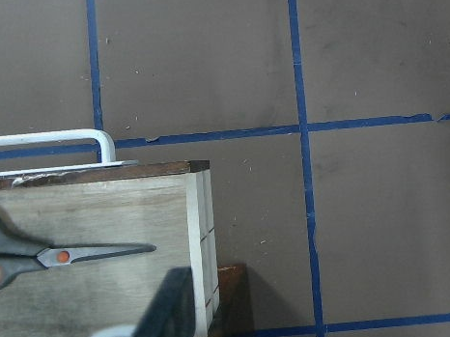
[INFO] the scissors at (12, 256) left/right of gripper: left
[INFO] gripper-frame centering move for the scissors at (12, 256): left by 27 centimetres, down by 9 centimetres
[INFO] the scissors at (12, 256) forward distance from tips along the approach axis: 23 centimetres
